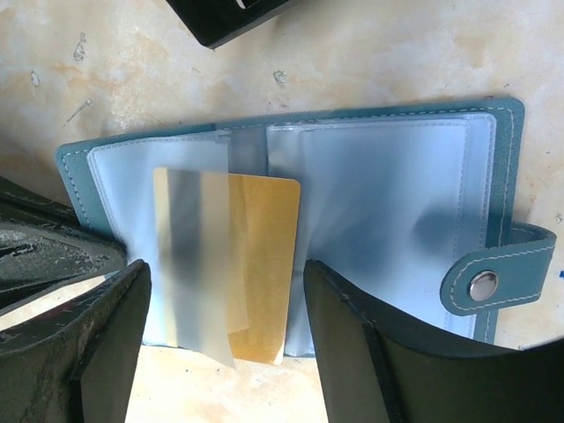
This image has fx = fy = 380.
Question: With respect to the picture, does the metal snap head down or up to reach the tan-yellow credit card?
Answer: up

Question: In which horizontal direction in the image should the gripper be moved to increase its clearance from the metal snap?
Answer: left

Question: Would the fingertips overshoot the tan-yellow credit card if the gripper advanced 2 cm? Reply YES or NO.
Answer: YES

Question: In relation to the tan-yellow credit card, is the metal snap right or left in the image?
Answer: right

